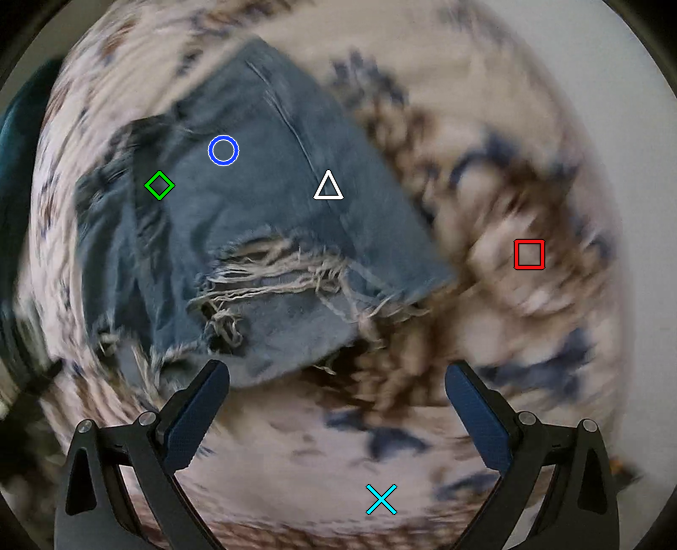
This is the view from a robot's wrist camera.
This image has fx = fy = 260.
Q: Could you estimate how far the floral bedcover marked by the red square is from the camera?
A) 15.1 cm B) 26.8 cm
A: A
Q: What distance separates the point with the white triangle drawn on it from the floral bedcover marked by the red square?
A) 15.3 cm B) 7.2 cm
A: A
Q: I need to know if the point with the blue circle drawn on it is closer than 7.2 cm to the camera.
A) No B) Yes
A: A
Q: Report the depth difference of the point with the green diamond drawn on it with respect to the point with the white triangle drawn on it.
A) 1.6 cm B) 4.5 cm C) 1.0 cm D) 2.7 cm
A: D
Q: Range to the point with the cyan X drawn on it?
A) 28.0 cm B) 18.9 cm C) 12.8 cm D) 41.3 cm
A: B
